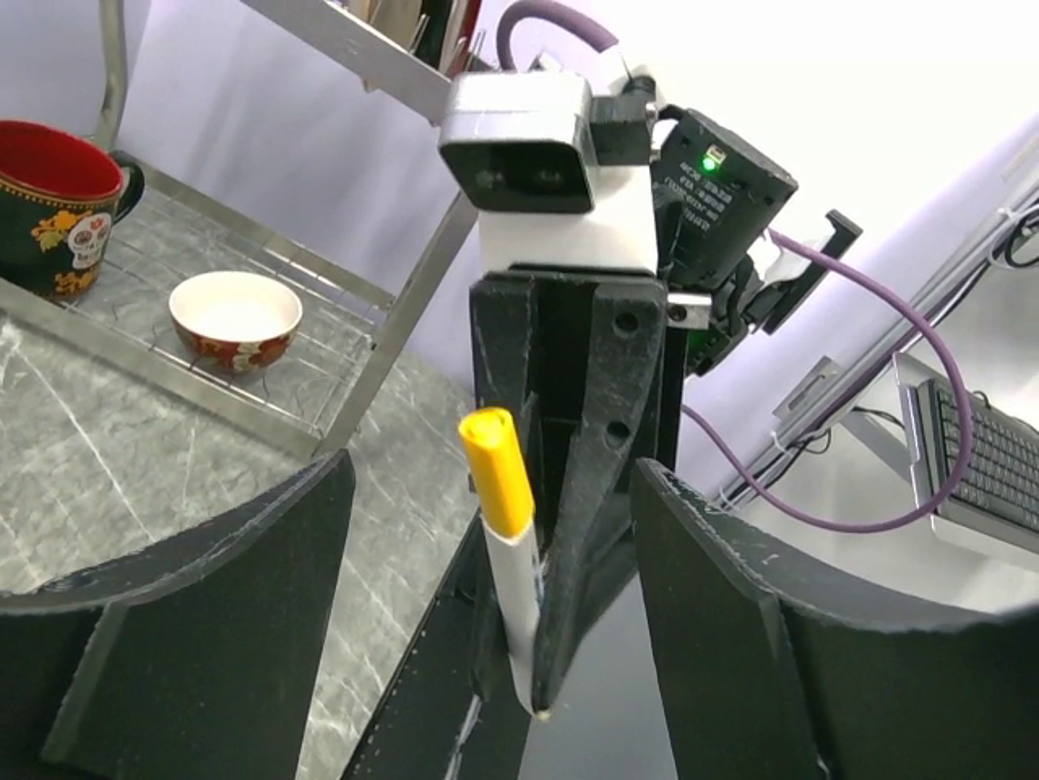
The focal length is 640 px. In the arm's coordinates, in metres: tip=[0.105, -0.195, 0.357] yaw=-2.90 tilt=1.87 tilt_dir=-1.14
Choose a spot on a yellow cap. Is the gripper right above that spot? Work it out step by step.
Yellow cap: at (489, 431)
Where the gripper would land: (492, 469)
Offset right in the picture ≈ -0.006 m
Offset up in the picture ≈ -0.004 m
Picture right, in the arm's axes = (cos(yaw), sin(yaw)) = (cos(-2.90), sin(-2.90)) = (-0.971, -0.239)
Picture up, in the arm's axes = (-sin(yaw), cos(yaw)) = (0.239, -0.971)
Move = offset right · picture right + offset up · picture up = -0.006 · (-0.971, -0.239) + (-0.004) · (0.239, -0.971) = (0.005, 0.005) m
New position = tip + move = (0.105, -0.195) + (0.005, 0.005) = (0.110, -0.190) m
Distance to move = √(0.005² + 0.005²) = 0.007 m
Lined up (within 0.02 m)? 0.007 < 0.02, so yes
